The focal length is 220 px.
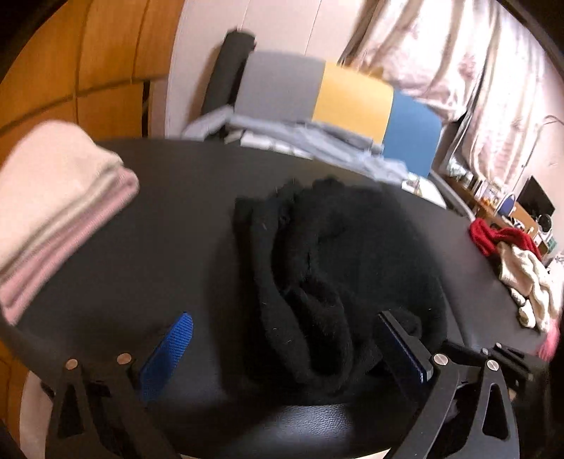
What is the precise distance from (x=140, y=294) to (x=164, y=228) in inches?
3.58

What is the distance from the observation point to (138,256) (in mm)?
191

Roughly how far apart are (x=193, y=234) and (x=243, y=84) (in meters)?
0.96

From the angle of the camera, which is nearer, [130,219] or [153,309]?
[153,309]

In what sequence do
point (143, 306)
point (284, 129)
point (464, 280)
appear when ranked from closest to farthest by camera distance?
point (143, 306) < point (464, 280) < point (284, 129)

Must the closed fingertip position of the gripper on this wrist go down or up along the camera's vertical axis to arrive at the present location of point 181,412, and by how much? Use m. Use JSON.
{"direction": "down", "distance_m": 0.079}

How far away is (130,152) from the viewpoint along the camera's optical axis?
358mm

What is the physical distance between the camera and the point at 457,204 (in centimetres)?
79.3

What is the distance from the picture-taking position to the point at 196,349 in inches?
5.73

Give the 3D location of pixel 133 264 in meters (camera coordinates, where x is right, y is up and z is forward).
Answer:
(-0.149, -0.017, 0.183)

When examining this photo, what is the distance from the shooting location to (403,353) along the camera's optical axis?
70 mm

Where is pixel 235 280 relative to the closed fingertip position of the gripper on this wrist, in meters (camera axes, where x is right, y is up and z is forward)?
(-0.043, 0.004, 0.071)

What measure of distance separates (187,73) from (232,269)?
4.527ft

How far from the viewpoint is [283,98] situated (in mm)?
842

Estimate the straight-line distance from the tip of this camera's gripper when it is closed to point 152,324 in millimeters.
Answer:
110

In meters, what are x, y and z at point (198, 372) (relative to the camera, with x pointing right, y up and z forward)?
(-0.060, -0.091, 0.133)

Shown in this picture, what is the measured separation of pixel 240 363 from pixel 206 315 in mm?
50

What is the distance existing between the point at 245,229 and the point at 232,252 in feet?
0.14

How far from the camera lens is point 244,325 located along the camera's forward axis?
6.74 inches

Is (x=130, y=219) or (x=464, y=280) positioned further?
(x=464, y=280)

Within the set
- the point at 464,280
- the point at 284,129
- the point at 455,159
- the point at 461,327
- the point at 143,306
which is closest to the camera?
the point at 143,306

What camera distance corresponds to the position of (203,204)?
274 millimetres

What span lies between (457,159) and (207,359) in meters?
1.70

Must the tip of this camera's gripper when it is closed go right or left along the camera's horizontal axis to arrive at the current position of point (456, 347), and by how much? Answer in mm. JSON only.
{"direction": "right", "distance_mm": 138}

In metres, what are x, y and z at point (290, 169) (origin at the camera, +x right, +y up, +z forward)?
(0.019, 0.155, 0.416)

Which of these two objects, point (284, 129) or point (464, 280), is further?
point (284, 129)

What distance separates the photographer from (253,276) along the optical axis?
210 millimetres
